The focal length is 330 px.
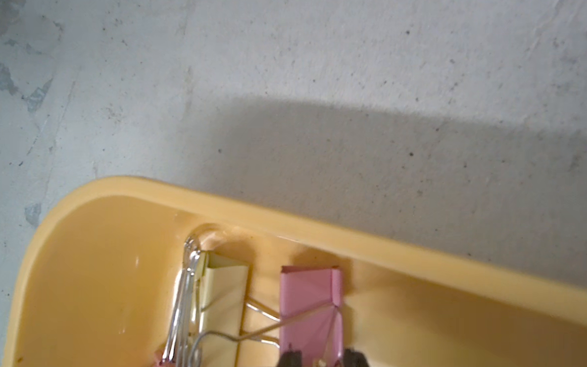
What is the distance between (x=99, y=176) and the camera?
0.21 m

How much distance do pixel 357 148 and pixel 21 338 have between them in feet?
0.46

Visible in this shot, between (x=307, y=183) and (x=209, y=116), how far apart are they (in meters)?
0.06

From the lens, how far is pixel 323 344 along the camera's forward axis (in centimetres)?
13.2

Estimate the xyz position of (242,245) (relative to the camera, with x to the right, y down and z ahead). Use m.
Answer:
(-0.023, 0.027, 0.160)

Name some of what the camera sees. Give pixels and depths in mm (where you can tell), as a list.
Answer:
- small pink binder clip [308, 297]: 132 mm
- shallow yellow-orange plastic storage box [417, 253]

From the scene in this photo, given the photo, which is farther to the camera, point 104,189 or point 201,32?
point 201,32

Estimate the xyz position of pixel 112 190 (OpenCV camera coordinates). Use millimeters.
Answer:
(-55, 2, 107)

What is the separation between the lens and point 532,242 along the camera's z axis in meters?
0.11

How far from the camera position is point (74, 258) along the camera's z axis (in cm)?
12.9

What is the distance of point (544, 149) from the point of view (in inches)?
4.44

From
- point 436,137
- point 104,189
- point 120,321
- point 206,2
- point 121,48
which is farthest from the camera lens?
point 121,48

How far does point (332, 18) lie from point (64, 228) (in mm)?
129

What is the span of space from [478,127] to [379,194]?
0.04 meters

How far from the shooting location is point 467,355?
0.12 metres

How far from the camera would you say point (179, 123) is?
0.598ft

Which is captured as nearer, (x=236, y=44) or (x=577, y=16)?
(x=577, y=16)

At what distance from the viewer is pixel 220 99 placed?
17.2 centimetres
